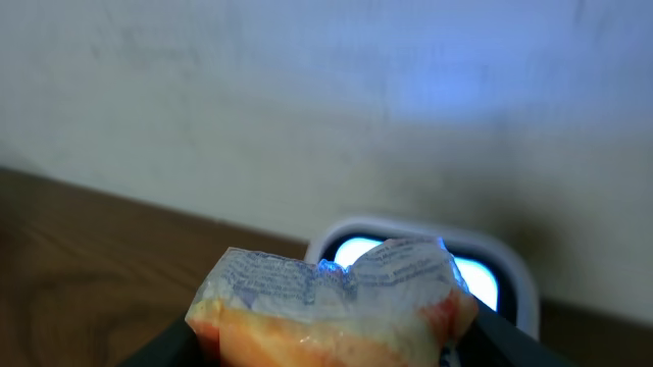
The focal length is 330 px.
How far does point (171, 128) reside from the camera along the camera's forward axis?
203 mm

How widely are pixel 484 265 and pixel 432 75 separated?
2.91 inches

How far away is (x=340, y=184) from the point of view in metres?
0.182

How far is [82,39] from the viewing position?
0.176 m

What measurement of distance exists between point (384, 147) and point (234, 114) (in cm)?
8.1

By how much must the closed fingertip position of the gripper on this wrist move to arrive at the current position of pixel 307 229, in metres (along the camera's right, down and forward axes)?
(-0.011, -0.002, 0.133)

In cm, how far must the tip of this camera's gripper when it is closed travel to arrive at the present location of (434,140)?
8.6

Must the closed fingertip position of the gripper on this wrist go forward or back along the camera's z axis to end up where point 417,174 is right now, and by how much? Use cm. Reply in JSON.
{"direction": "forward", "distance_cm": 6.4}

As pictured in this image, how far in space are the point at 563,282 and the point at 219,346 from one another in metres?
0.184

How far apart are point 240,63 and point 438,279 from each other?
0.125 meters

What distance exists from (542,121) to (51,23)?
0.243m

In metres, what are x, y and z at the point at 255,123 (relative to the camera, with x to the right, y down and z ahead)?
(-0.036, -0.031, 0.174)

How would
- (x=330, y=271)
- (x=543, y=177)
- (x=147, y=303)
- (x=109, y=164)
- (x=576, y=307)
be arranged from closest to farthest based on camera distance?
(x=330, y=271) → (x=543, y=177) → (x=576, y=307) → (x=147, y=303) → (x=109, y=164)

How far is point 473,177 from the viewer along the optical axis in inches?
5.84

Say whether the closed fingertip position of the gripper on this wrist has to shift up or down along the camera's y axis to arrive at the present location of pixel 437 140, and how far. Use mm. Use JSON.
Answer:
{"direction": "up", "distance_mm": 53}

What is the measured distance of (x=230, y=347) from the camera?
0.066 m

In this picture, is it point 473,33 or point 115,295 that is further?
point 115,295

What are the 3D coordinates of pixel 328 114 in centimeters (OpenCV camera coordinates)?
(0.2, -3.1, 15.4)

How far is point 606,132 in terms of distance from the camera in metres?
0.115

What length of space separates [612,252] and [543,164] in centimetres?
6.0

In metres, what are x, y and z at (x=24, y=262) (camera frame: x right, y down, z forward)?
(-0.248, 0.067, 0.272)

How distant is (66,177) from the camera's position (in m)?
0.323

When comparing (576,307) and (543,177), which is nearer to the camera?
(543,177)

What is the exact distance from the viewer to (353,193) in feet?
0.604

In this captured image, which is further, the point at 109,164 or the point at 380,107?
the point at 109,164

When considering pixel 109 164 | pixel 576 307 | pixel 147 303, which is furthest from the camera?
pixel 109 164

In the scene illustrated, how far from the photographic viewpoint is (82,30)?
0.172 m
